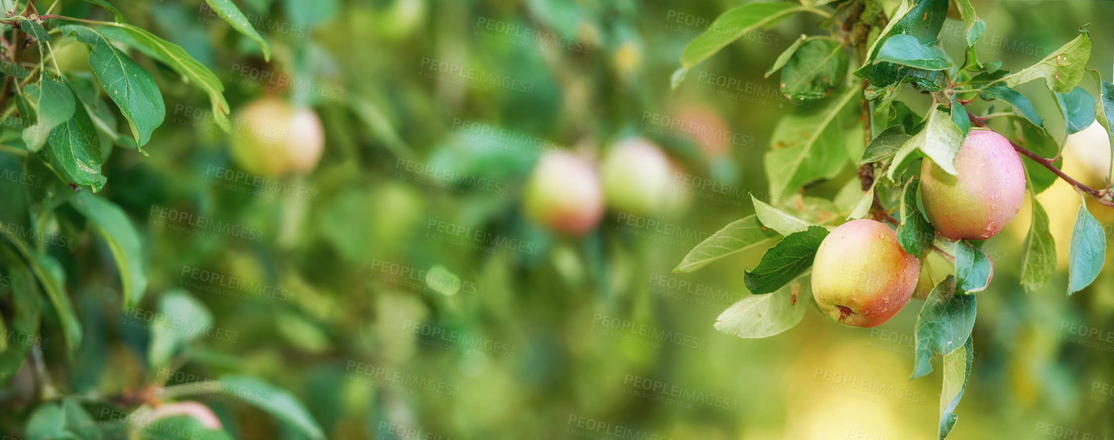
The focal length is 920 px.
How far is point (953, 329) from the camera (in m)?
0.52
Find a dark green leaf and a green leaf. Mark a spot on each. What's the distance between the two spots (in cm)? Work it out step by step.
Dark green leaf: at (125, 83), depth ~ 57.7 cm
Green leaf: at (182, 68), depth ~ 63.9 cm
Difference across the image ~ 2.2 cm
Depth difference = 63.9 - 57.7 = 6.2 cm
Total distance = sqrt(difference across the image**2 + depth difference**2) = sqrt(2.2**2 + 6.2**2) = 6.6 cm
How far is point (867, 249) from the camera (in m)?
0.54
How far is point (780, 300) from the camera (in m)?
0.60
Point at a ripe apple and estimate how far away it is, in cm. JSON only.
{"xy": [975, 189], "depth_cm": 52.5}
